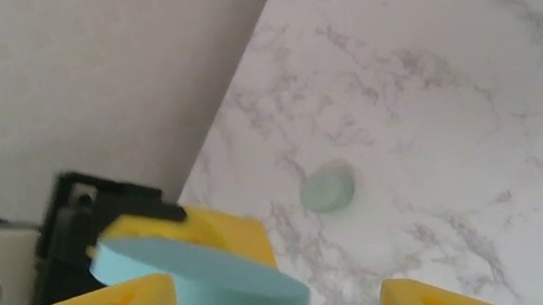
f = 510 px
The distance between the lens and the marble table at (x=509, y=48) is 46 cm.
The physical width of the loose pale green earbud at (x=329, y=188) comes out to 6 cm.
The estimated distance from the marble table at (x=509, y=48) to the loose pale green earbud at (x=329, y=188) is 23 cm.
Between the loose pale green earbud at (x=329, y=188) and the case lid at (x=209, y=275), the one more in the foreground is the case lid.
